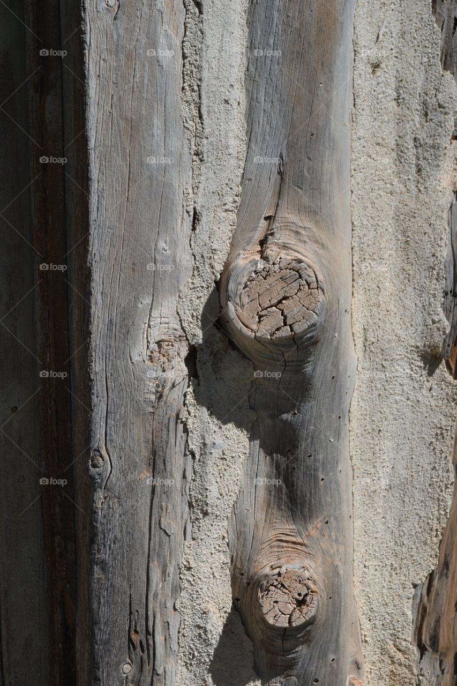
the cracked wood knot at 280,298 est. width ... 6 cm
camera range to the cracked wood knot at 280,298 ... 57 cm
